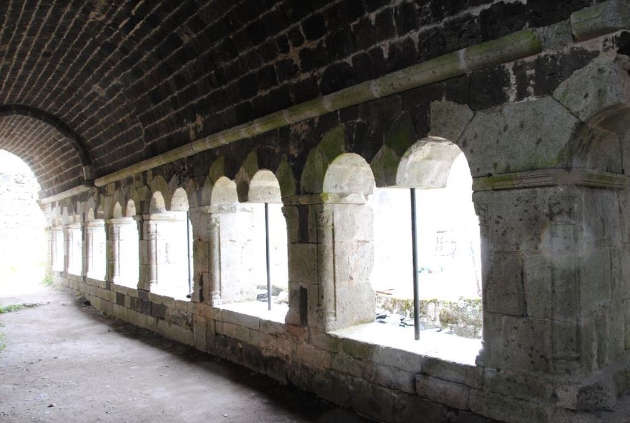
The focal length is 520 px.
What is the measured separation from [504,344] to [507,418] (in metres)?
0.41

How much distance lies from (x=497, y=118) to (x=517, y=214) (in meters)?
0.57

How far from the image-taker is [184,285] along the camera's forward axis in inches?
320

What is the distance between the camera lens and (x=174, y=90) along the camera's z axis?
6.45 m

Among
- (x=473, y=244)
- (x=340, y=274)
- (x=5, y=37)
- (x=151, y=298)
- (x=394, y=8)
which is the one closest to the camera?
(x=394, y=8)

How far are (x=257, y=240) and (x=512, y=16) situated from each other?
7548mm

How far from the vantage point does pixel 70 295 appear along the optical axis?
12461mm

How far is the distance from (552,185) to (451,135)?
721 millimetres

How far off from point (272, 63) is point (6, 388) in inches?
163

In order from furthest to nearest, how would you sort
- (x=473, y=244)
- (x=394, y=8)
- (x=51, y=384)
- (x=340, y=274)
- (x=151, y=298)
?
(x=473, y=244) > (x=151, y=298) > (x=51, y=384) > (x=340, y=274) > (x=394, y=8)

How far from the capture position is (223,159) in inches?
229

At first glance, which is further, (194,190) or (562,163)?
(194,190)

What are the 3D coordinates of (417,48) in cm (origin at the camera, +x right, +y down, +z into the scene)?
(69, -110, 350)

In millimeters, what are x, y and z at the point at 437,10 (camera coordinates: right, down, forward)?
(785, -1285, 3322)

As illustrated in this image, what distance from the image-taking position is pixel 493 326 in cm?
305

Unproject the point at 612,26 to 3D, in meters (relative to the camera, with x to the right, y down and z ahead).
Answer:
(1.41, -0.88, 2.47)

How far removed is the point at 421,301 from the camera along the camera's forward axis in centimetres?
617

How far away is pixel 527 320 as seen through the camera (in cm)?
288

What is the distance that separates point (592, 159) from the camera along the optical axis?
9.35 feet

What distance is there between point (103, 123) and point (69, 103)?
0.83 metres

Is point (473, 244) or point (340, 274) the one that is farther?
point (473, 244)

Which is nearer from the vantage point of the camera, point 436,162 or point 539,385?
point 539,385

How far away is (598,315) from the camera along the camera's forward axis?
2850mm
